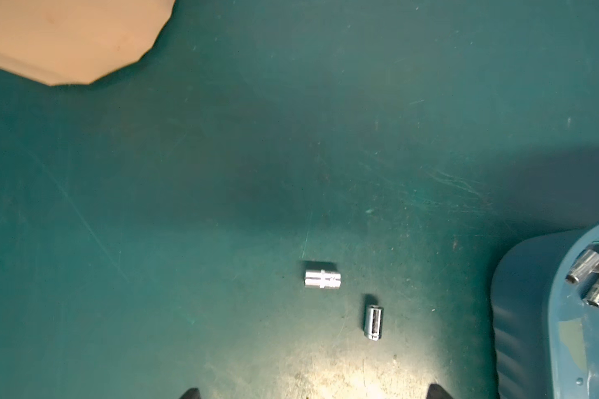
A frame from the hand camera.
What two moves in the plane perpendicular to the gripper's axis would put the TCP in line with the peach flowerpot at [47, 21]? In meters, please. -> 0.133 left, 0.110 up
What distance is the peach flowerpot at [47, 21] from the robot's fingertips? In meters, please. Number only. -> 0.200
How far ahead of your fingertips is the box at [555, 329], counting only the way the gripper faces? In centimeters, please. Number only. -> 4.5
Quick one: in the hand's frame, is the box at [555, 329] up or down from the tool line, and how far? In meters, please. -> 0.026 down
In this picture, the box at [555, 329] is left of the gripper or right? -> right
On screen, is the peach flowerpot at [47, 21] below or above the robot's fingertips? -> above
